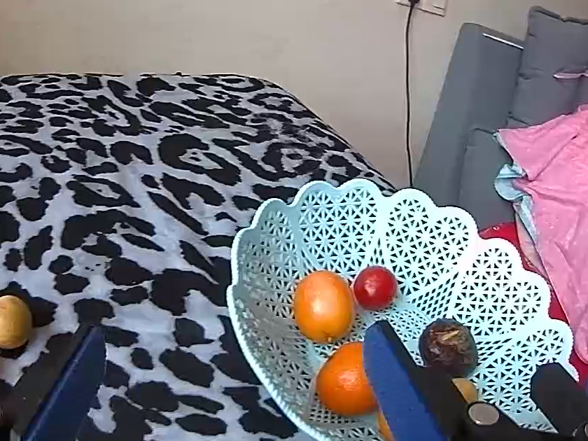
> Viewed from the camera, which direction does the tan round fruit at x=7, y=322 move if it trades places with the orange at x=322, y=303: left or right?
right
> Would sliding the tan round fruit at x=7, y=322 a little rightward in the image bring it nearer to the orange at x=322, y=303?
yes
